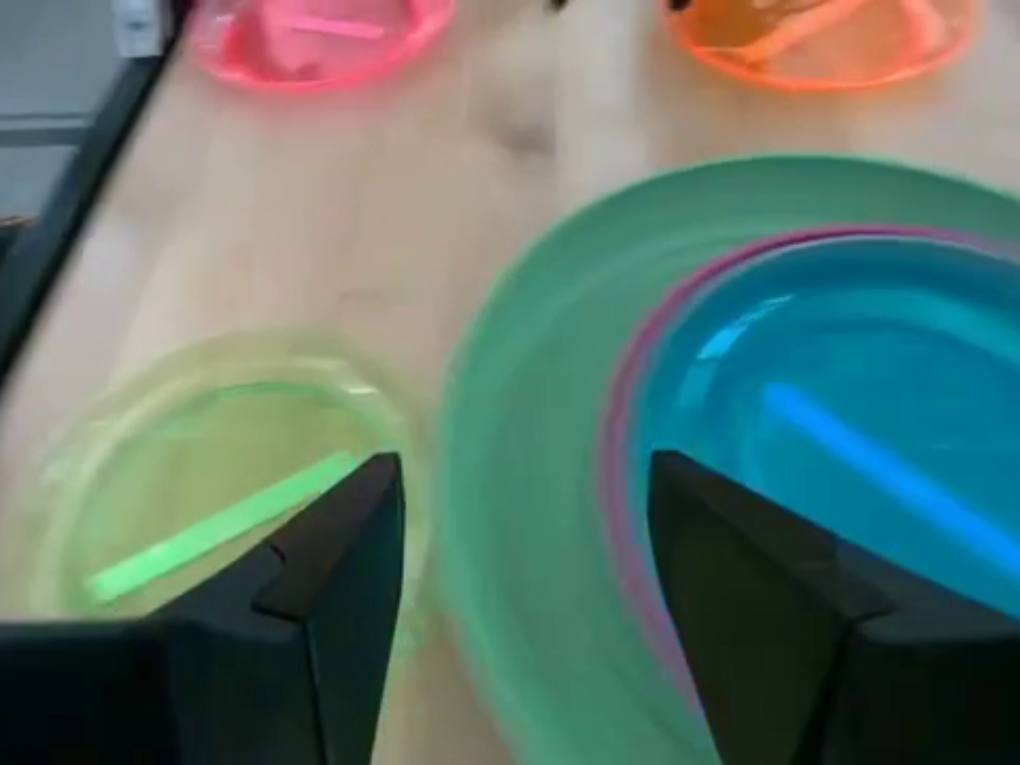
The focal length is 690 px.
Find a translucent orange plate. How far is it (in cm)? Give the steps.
Position in the image: (785, 43)
Opposite edges: (683, 45), (965, 45)
Span in the image = 965 - 683 = 282 px
Real span: about 14.5 cm
Distance from the camera = focal length * real span / span in the image = 690 * 14.5 / 282 = 35.5 cm
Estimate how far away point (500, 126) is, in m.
0.36
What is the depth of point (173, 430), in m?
0.27
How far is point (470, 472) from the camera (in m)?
0.20
